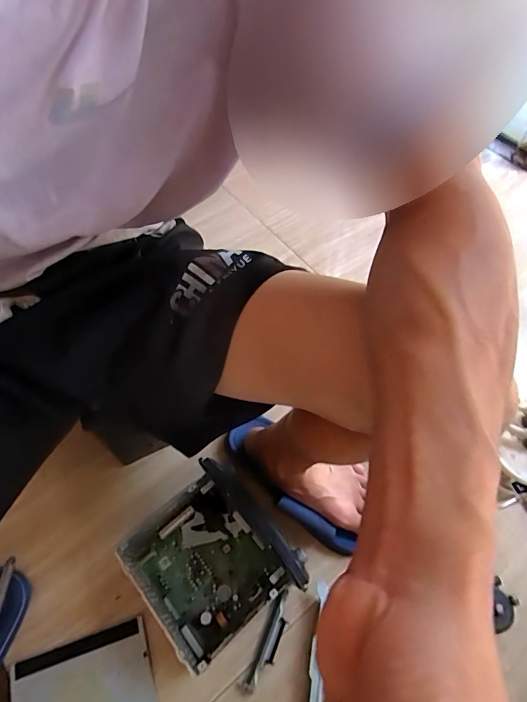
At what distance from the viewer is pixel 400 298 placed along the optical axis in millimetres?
234

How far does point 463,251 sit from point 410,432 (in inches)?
4.36

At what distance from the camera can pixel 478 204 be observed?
248 millimetres

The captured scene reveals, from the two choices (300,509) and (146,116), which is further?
(300,509)

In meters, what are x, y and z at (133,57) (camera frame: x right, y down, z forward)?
(-0.065, -0.148, 0.210)

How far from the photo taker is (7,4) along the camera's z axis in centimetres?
16.5

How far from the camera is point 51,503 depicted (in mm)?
657

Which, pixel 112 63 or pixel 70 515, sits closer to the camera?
pixel 112 63

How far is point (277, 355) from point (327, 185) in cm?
15.9

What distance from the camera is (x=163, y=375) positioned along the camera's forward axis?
1.457 ft

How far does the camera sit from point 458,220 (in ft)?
0.796

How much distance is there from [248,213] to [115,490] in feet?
2.181

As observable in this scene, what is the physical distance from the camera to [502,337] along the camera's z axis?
0.222 metres

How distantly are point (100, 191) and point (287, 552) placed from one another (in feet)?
1.543

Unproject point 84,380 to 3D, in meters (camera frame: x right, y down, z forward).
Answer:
(-0.185, 0.030, 0.433)

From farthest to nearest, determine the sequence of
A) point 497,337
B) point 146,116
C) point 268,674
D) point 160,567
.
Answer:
1. point 160,567
2. point 268,674
3. point 146,116
4. point 497,337

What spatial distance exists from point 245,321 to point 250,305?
0.015 metres

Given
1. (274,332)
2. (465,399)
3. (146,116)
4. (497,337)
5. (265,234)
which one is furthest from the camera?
(265,234)

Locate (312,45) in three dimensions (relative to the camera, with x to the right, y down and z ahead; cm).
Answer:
(4.4, -27.7, 37.9)

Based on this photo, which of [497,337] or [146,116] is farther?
[146,116]

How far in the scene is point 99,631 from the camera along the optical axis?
588 millimetres

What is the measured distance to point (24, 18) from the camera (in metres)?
0.175

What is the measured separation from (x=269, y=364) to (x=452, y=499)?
216 millimetres
